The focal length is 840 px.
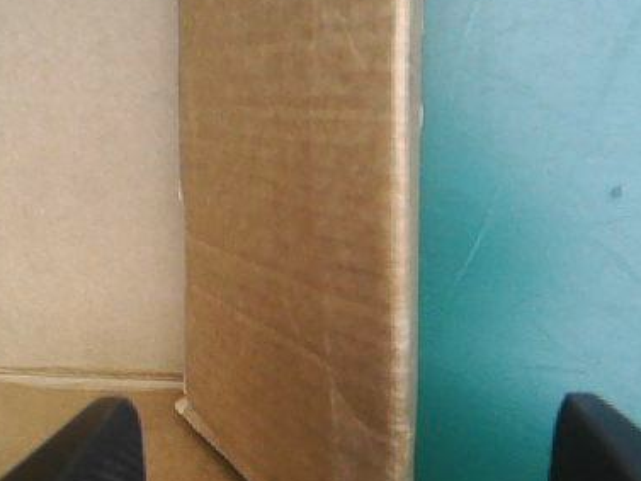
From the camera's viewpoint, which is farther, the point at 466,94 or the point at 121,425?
the point at 466,94

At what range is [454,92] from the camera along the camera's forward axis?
23.7 cm

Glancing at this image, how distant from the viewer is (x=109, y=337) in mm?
257

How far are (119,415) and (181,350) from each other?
14.3cm

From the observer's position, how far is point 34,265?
25.8cm

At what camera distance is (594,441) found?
10.2 cm

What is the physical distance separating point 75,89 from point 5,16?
29 millimetres

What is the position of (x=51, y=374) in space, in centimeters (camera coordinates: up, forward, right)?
(-4.1, 26.1, -8.3)

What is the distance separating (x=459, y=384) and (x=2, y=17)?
17.2 centimetres

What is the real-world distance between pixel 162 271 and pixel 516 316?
0.105m

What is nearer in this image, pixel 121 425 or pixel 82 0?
pixel 121 425

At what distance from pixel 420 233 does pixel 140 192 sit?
8.4cm

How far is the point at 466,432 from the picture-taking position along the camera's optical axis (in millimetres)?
246

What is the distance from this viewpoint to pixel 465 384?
0.802 ft

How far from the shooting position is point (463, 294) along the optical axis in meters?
0.242

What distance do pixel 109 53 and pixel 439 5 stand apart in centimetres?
9.6

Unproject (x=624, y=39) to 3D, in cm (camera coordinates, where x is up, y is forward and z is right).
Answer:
(5.5, 22.9, 8.3)

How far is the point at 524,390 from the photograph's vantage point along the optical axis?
0.243 metres

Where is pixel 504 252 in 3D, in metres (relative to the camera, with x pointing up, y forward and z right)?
(-0.003, 0.239, 0.052)

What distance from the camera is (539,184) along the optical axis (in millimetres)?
236

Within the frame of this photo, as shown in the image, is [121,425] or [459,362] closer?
[121,425]
